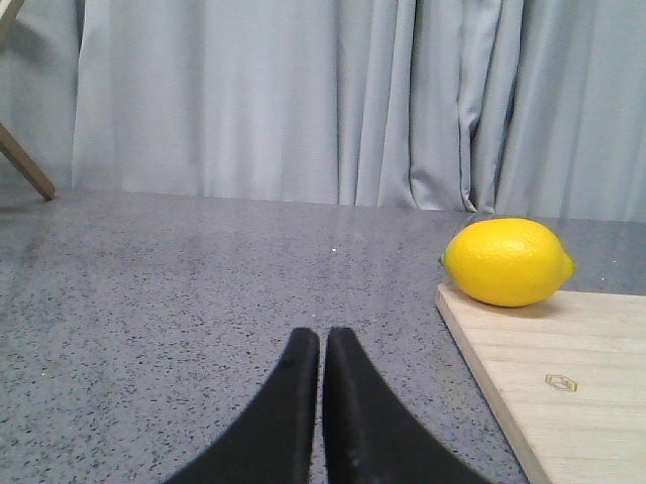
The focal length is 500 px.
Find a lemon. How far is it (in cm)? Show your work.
Position in the image: (510, 262)
Edge pixels: (471, 225), (544, 298)
Span in pixels = √((544 − 471)² + (298 − 225)²) = 103 px
Physical span ≈ 7.2 cm
Distance = focal length × physical span / span in pixels = 500 × 7.2 / 103 = 35.0 cm
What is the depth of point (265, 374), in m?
0.304
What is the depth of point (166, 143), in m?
0.682
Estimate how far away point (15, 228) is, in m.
0.521
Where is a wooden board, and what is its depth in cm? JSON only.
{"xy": [557, 363], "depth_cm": 30.5}
